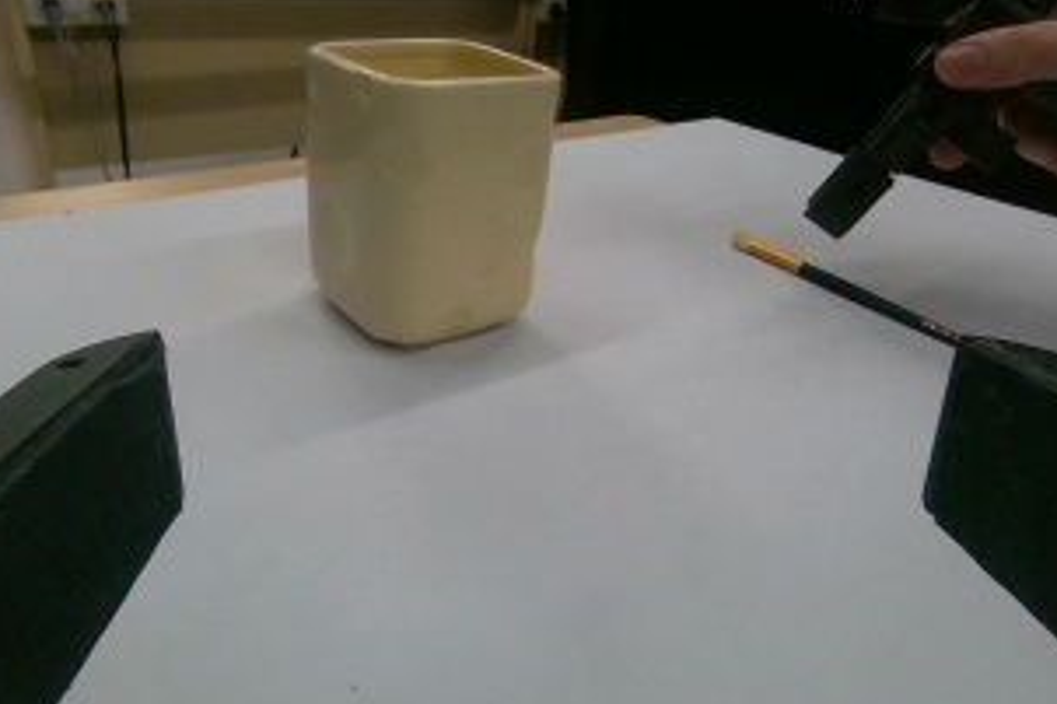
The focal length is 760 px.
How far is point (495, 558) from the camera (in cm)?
22.6
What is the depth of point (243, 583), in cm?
21.1
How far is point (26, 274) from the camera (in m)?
0.359
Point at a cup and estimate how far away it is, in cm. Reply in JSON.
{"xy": [432, 190], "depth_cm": 28.3}
